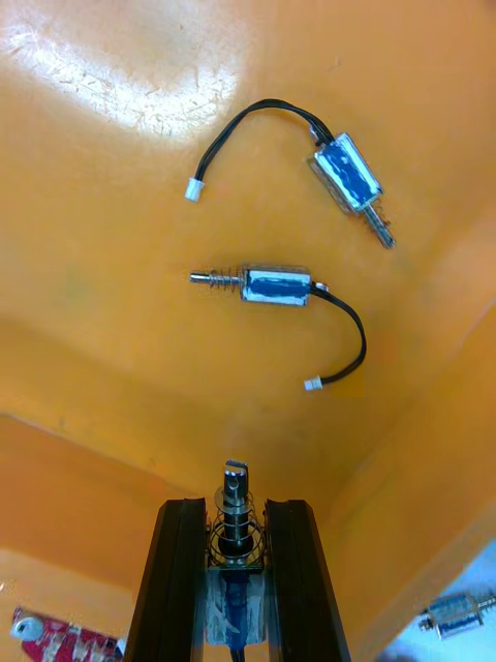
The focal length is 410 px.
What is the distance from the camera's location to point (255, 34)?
15.7cm

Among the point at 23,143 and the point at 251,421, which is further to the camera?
the point at 251,421

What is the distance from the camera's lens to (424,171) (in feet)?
0.578

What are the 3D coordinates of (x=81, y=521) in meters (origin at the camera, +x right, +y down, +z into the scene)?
(-0.073, 0.093, 0.187)

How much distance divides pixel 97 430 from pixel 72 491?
3.3 cm

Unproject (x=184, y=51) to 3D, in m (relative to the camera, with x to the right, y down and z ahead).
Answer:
(-0.021, -0.106, 0.158)

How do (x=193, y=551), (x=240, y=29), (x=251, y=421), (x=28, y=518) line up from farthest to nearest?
(x=251, y=421) > (x=28, y=518) > (x=240, y=29) > (x=193, y=551)

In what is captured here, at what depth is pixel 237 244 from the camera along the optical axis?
0.185 meters

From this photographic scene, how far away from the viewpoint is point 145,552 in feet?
0.621

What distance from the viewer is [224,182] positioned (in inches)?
6.92

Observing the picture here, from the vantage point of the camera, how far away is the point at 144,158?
0.563 ft

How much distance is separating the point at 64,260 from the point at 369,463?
193 millimetres

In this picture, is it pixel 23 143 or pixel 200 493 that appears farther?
pixel 200 493

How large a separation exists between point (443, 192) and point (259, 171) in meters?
0.083

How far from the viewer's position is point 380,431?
0.733ft

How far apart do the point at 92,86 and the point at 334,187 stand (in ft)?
0.348

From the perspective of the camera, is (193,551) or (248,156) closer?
(193,551)

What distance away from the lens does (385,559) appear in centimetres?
18.9

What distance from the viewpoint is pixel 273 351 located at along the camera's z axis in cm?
20.4

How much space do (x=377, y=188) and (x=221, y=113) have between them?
0.071m

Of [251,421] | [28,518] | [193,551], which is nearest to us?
[193,551]

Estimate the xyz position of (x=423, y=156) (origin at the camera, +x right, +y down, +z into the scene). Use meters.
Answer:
(0.080, -0.071, 0.174)

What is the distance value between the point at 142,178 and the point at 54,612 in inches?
7.55
